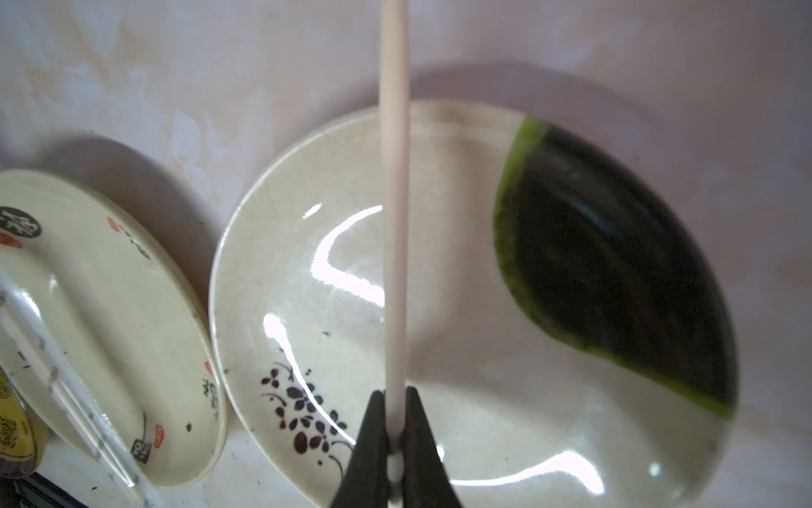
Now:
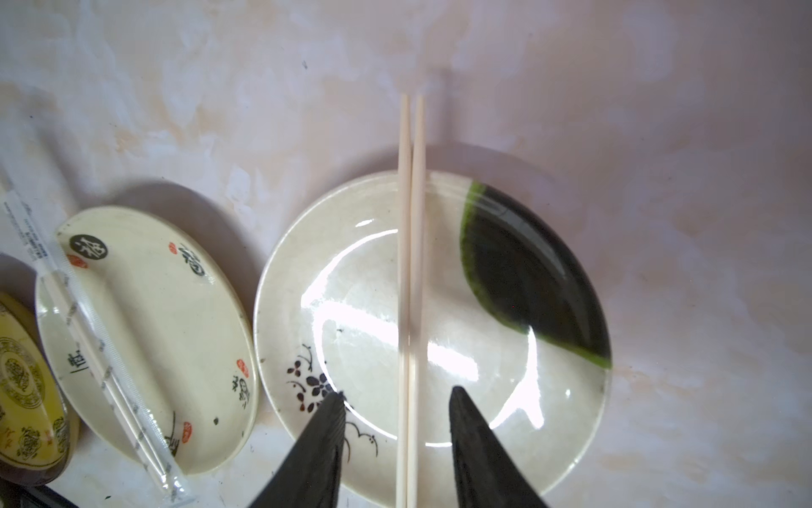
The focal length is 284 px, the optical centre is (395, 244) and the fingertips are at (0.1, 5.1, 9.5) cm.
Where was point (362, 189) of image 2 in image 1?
[345, 138]
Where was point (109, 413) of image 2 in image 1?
[64, 418]
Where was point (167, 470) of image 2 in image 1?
[135, 481]
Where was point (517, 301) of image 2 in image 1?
[577, 306]
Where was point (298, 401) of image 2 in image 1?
[277, 417]
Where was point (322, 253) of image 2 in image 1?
[296, 233]
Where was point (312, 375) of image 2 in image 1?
[294, 386]
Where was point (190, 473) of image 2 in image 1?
[162, 486]
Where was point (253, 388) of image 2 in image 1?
[220, 400]
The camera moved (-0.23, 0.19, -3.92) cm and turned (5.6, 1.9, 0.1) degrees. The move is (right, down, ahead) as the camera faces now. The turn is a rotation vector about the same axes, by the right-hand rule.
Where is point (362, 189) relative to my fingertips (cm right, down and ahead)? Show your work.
Match in image 1: (345, 138)
Lens distortion: small
Corrected for the turn = (345, 138) rotated by (-5.6, -1.9, -0.1) degrees = (337, 168)
Shift in x = 337 - 362 = -25 px
Pixels from centre = 337 - 395 = -58 px
Depth = (focal length * move right - pixels from centre * move ahead) / shift = (284 * (-0.23) - (-58) * (-3.92)) / (-25) = (-65.32 - 227.36) / (-25) = -292.68 / (-25) = 11.7 cm
Right of the camera ≈ -1.4 cm
Down from the camera ≈ -2.1 cm
From the fingertips = (right, down, depth) - fingertips = (-1.4, -2.1, 11.7) - (0.1, 5.1, 9.5) = (-1.5, -7.2, 2.2) cm
Would closing now pinch that exact spot? no
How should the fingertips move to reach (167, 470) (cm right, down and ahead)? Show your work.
Match in image 1: (135, 481)
Lens distortion: small
Corrected for the turn = (135, 481) rotated by (-5.6, -1.9, -0.1) degrees = (91, 543)
Shift in x = 91 - 167 = -76 px
Pixels from centre = 91 - 395 = -304 px
Depth = (focal length * move right - pixels from centre * move ahead) / shift = (284 * (-0.23) - (-304) * (-3.92)) / (-76) = (-65.32 - 1191.68) / (-76) = -1257 / (-76) = 16.5 cm
Right of the camera ≈ -13.2 cm
Down from the camera ≈ 12.2 cm
From the fingertips = (right, down, depth) - fingertips = (-13.2, 12.2, 16.5) - (0.1, 5.1, 9.5) = (-13.3, 7.1, 7.0) cm
Would closing now pinch that exact spot? no
